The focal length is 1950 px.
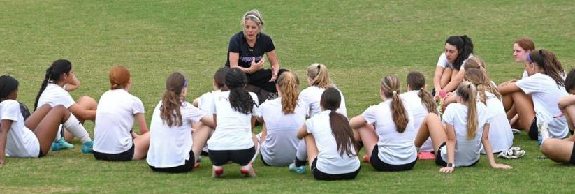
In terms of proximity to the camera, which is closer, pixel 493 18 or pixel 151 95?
pixel 151 95

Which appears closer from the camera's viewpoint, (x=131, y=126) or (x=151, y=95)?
(x=131, y=126)

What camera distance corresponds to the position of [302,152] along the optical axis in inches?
728

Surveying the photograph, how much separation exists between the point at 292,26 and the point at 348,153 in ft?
70.5

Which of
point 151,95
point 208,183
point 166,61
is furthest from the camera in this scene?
point 166,61

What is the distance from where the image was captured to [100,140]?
64.6ft

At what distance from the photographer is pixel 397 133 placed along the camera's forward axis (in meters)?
18.3

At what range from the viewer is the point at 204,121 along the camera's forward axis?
18759mm

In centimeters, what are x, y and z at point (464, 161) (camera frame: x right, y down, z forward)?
(173, 63, 1898)

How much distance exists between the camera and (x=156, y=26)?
1527 inches

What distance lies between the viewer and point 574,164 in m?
18.8

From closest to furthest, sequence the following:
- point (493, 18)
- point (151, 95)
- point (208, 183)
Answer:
point (208, 183), point (151, 95), point (493, 18)

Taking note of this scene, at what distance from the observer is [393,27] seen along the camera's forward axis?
126 ft

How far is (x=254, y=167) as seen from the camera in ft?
64.1

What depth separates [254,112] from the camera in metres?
18.8

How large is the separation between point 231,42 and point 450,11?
54.5 feet

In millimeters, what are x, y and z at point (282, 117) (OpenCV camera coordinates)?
(-48, 201, 19062)

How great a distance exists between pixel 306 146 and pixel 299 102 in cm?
119

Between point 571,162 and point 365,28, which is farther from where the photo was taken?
point 365,28

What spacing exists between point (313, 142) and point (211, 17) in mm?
22312

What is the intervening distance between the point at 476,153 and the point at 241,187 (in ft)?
9.18

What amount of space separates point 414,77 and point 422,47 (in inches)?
609

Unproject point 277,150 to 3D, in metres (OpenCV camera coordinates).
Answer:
(-0.10, 0.53, 19.30)
